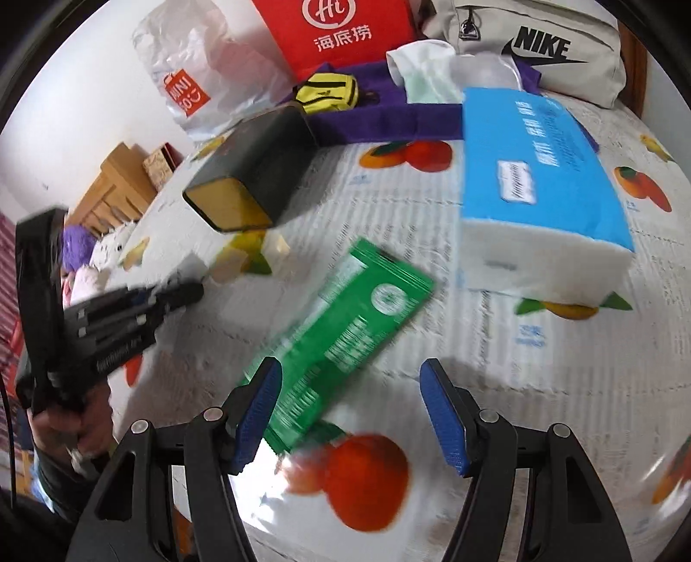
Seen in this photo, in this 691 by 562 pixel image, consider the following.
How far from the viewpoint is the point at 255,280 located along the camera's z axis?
188 mm

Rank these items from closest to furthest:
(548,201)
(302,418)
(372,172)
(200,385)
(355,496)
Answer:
(548,201) → (355,496) → (302,418) → (200,385) → (372,172)

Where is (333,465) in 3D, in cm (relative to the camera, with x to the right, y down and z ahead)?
(-0.9, 8.6, 11.3)

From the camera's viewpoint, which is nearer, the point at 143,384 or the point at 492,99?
the point at 492,99

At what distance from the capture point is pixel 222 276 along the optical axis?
0.204 metres

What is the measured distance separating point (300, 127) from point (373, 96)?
145 mm

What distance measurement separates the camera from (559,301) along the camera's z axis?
4.44 inches

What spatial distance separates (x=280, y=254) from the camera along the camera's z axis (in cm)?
19.4

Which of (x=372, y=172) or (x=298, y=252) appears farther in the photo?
(x=372, y=172)

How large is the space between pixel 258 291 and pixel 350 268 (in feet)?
0.241

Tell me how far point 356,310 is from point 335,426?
6.2 centimetres

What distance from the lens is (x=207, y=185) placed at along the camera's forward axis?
0.173 m

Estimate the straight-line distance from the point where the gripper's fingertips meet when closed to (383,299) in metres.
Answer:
0.038

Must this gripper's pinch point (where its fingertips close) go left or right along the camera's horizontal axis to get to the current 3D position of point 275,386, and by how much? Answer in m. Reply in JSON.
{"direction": "left", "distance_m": 0.033}

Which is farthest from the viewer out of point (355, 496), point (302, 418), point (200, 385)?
point (200, 385)

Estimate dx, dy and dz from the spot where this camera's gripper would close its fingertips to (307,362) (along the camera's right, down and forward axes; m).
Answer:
(-0.024, 0.000, 0.008)

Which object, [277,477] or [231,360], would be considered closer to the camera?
[277,477]

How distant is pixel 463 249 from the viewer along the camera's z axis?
0.110 metres

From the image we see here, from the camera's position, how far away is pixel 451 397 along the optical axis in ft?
0.275

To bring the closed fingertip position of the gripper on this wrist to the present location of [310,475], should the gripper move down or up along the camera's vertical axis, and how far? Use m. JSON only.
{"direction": "down", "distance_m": 0.057}

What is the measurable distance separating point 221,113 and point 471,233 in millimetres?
492

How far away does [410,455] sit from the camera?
0.106 metres

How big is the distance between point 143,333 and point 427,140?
27.3 centimetres

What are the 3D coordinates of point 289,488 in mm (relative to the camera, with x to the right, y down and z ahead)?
(-33, 104, 112)

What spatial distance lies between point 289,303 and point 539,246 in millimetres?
144

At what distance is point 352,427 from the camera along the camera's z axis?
4.76 inches

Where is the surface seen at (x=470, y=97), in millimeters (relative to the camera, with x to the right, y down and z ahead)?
(86, -142, 139)
